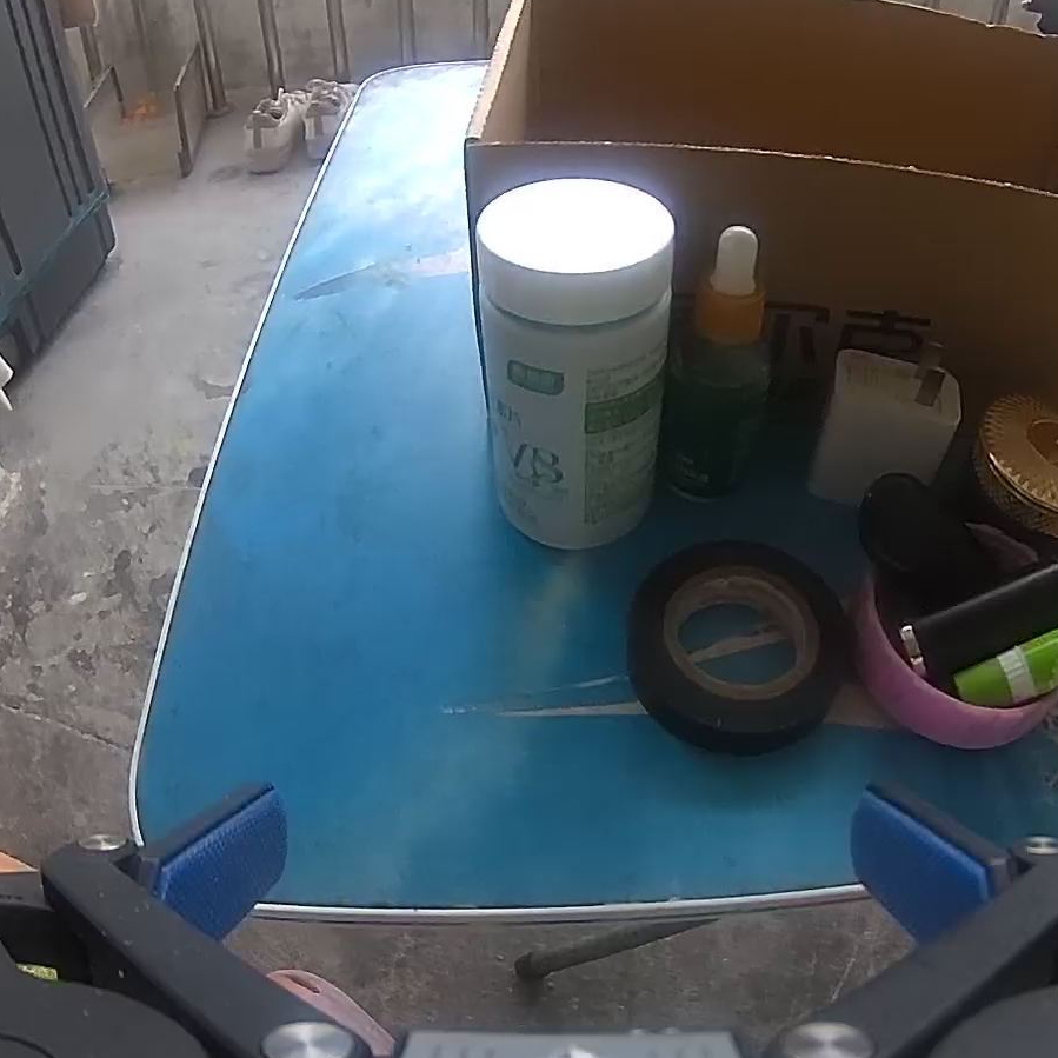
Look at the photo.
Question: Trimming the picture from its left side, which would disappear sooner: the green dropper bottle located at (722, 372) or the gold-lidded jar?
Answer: the green dropper bottle

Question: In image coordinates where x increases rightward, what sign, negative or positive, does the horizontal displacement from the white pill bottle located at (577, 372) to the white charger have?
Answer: positive

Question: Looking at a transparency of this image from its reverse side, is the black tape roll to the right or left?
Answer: left

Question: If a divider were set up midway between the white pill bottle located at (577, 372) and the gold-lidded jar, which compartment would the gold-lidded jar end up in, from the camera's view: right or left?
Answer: right

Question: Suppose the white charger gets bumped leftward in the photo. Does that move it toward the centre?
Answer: yes

